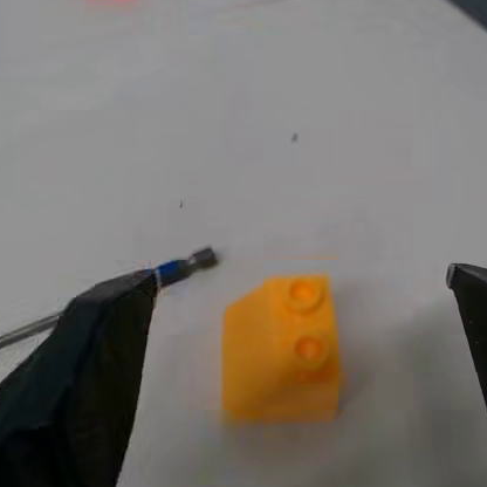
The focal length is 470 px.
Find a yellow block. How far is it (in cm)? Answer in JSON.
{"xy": [280, 341], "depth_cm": 12.6}
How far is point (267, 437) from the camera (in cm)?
13.9
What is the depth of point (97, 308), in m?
0.074
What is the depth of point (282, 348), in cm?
12.5
